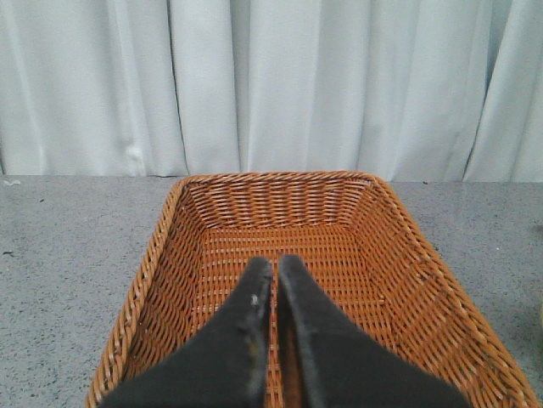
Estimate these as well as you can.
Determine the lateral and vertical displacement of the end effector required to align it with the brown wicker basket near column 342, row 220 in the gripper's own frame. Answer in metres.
Shift 0.089 m right and 0.140 m down.
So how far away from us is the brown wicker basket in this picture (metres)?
I'd estimate 0.498 m.
